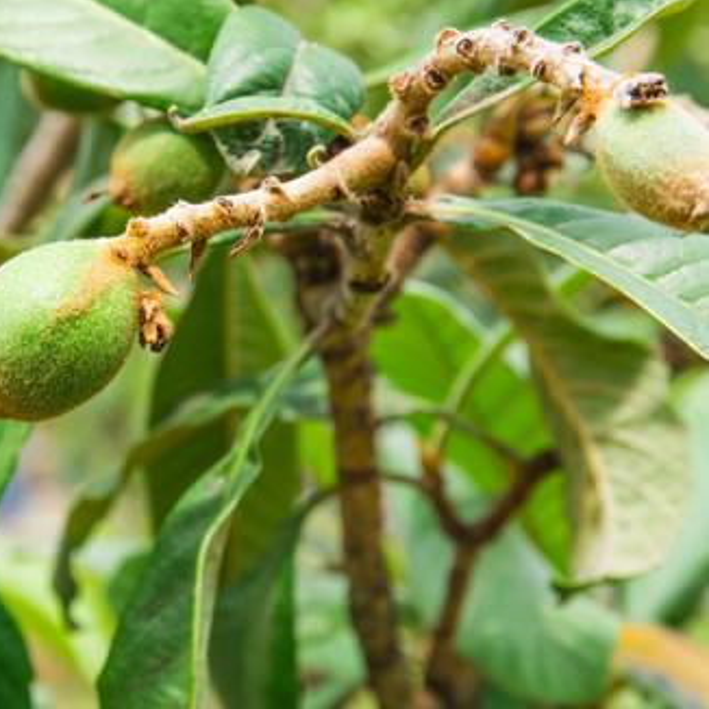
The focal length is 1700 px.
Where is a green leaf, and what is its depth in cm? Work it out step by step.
Location: (592, 418)
Opposite edges: (505, 235), (657, 562)
Size in the image = √((657 − 505)² + (562 − 235)²) = 361 px
True size ≈ 7.3 cm
Depth = focal length × true size ÷ size in the image = 1700 × 7.3 ÷ 361 = 34.4 cm
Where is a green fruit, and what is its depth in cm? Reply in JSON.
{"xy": [46, 331], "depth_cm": 24.6}
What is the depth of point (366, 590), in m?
0.34
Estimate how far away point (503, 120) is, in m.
0.35
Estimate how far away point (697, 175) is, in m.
0.24
